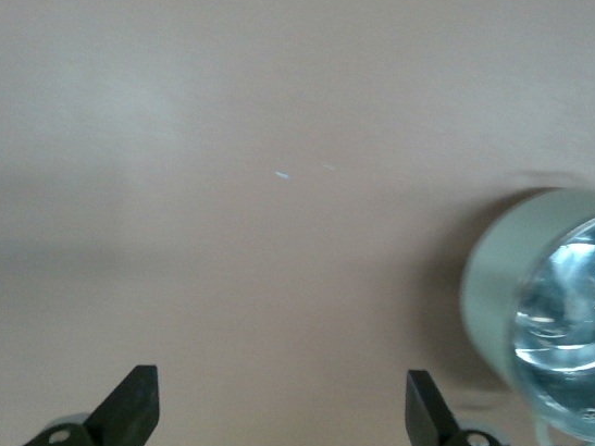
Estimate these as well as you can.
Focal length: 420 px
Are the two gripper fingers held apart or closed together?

Held apart.

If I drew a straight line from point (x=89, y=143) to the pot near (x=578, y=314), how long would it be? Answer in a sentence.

They're about 60.5 cm apart.

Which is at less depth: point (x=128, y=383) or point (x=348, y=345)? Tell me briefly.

Point (x=128, y=383).

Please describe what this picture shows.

The picture shows a rounded object with a shiny, reflective face at the right edge of a plain surface, with the two fingers of a gripper visible along the bottom.

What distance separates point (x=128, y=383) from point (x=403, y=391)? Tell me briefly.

~48.3 cm

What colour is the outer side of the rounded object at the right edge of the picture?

The outer side of the object is pale green.

